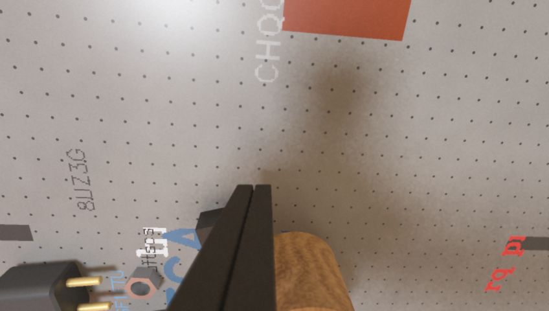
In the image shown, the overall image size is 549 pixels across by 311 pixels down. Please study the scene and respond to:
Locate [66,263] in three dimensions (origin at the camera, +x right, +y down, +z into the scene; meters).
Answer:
(-0.116, 0.060, 0.156)

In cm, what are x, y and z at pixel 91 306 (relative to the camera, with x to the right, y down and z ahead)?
(-10.3, 8.5, 15.7)

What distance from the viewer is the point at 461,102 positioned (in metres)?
0.140

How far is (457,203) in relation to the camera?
163 millimetres

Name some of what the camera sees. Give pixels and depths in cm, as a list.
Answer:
- cylinder (307, 275): 13.3 cm
- charger (48, 289): 14.1 cm
- nut (140, 287): 16.7 cm

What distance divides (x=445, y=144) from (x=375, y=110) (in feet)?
0.145

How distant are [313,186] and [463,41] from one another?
0.321 feet

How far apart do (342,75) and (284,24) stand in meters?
0.035

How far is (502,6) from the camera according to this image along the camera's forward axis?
12.4cm

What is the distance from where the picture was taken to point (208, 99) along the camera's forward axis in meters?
0.131

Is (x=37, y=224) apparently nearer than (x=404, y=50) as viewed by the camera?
No

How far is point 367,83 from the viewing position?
5.24 inches

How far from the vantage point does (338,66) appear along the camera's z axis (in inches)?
5.09

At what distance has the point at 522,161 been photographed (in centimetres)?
15.5

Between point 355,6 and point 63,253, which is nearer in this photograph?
point 355,6

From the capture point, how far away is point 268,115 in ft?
0.445

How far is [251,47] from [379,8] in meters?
0.058

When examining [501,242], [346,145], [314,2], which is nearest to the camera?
[314,2]
